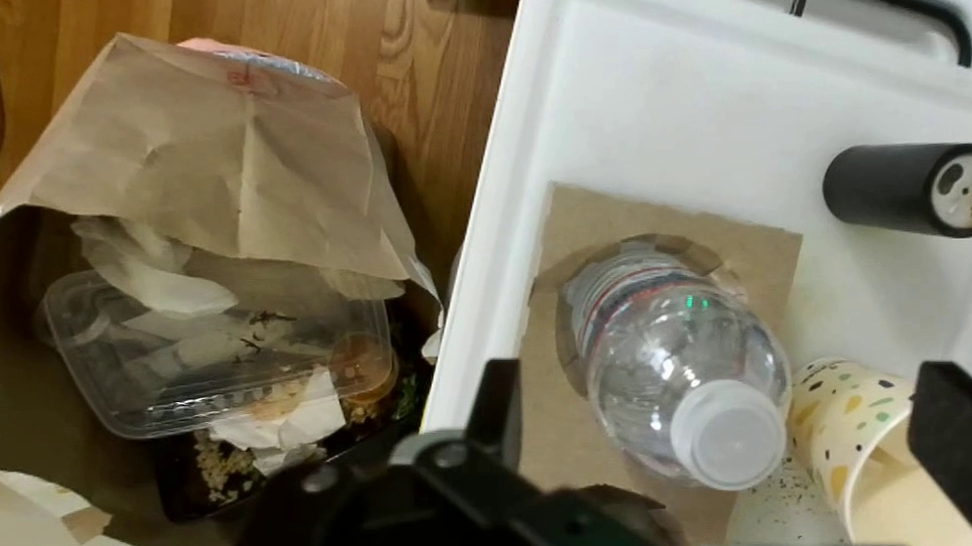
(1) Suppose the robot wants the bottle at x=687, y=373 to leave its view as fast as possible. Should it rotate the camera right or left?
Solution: Left
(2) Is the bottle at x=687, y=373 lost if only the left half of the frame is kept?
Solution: Yes
